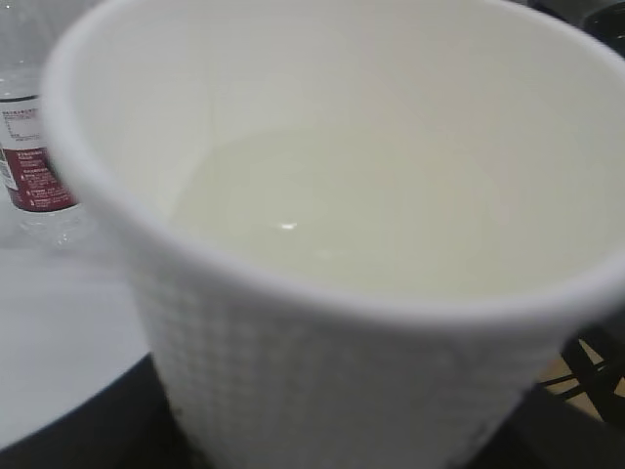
[INFO] the surface at (79, 337) or the surface at (4, 78) nearer camera: surface at (79, 337)
[INFO] the surface at (89, 263) or the surface at (51, 346) nearer camera: surface at (51, 346)
[INFO] the surface at (62, 274) distance from lens (inches): 14.6
[INFO] the surface at (41, 279) z distance from camera (inches): 14.2
[INFO] the surface at (12, 149) distance from viewpoint (inches): 15.2
[INFO] the surface at (89, 263) / the surface at (4, 78) distance (inches): 6.7
[INFO] the surface at (51, 346) to the surface at (79, 337) dist (inches): 0.7
